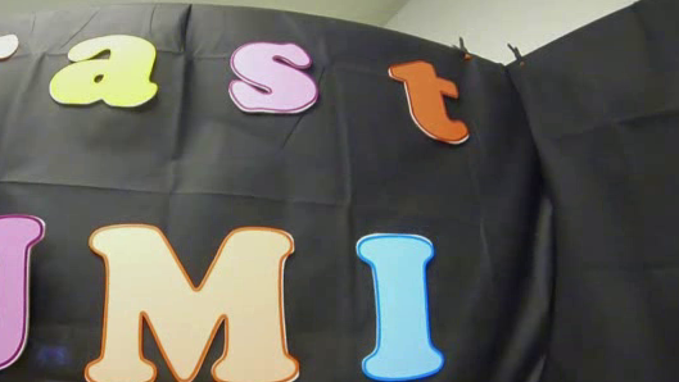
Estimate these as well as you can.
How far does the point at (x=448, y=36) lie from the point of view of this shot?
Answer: 188.6 centimetres.
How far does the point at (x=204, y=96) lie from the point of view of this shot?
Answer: 83.7 centimetres.
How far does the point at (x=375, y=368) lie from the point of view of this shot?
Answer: 70.6 centimetres.
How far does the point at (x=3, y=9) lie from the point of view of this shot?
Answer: 163.8 centimetres.
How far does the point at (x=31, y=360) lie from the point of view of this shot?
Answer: 47.4 centimetres.
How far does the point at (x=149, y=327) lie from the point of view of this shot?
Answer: 58.8 centimetres.
